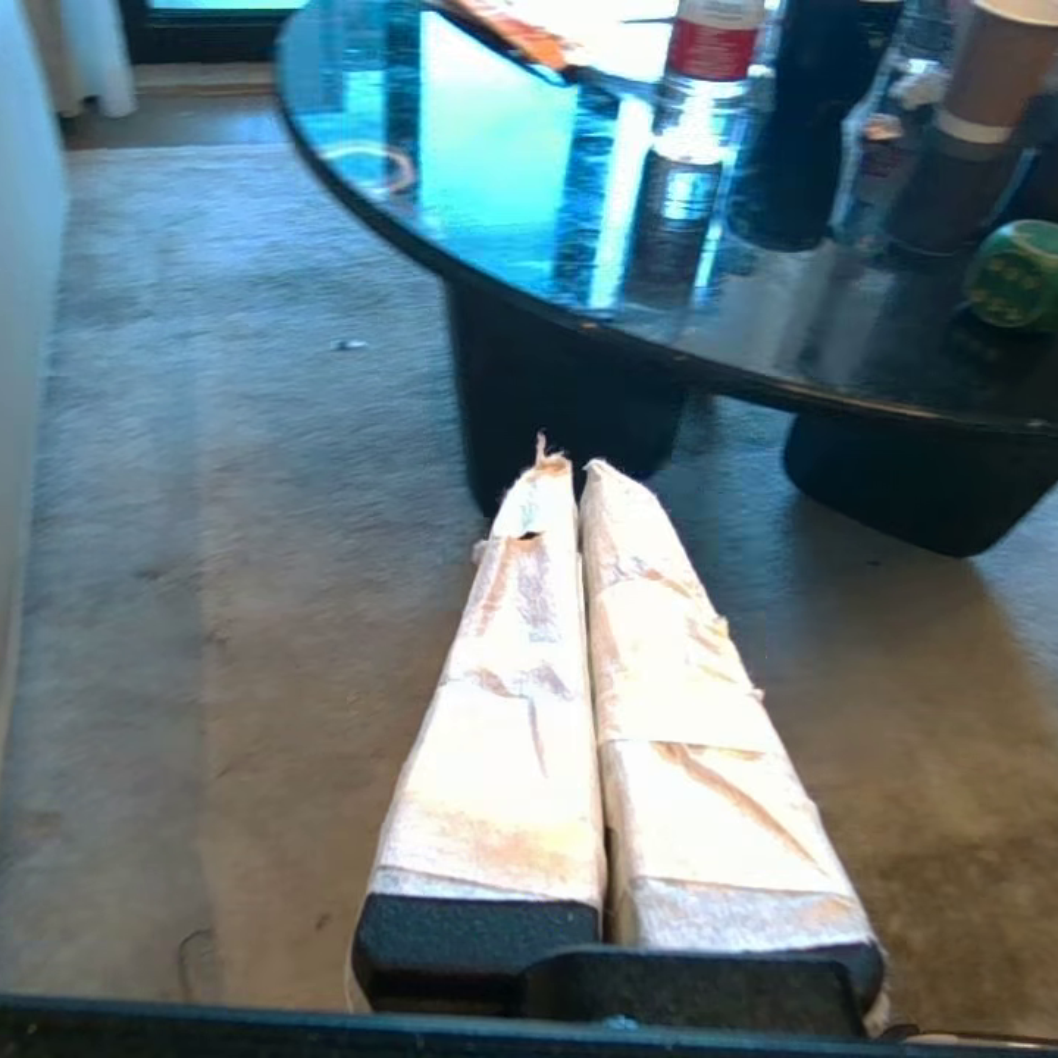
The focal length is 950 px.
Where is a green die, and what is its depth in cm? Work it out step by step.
Position in the image: (1027, 275)
Edge pixels: (1000, 329), (1054, 222)
Span in pixels = √((1054 − 1000)² + (329 − 222)²) = 120 px
Actual span ≈ 7.0 cm
Depth = focal length × actual span / span in pixels = 950 × 7.0 / 120 = 55.4 cm
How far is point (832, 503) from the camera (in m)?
1.107
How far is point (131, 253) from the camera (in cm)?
137.5
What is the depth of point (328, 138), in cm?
69.9
